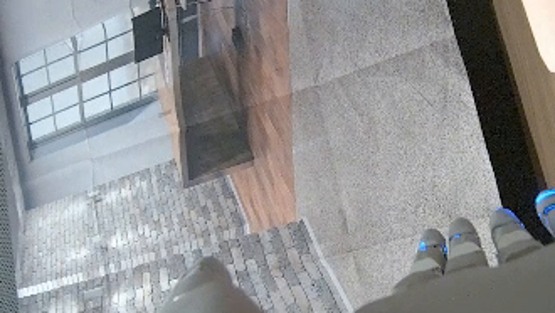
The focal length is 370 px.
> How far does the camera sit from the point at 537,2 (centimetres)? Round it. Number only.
18
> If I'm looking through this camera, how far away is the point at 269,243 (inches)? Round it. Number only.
21
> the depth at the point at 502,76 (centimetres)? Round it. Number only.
46
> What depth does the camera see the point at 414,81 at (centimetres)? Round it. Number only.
47
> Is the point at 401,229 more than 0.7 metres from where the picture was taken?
No.
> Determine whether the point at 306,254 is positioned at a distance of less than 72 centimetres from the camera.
Yes.
